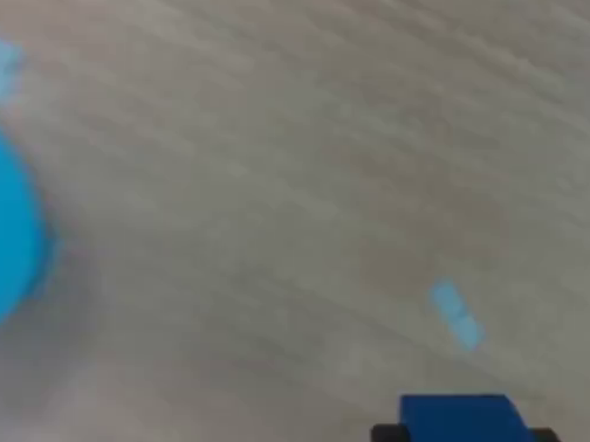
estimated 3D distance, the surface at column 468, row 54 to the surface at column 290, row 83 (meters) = 0.05
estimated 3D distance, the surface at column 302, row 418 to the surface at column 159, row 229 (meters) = 0.07
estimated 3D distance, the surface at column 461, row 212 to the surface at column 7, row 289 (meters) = 0.12
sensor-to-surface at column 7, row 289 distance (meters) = 0.18
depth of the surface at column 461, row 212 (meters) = 0.21
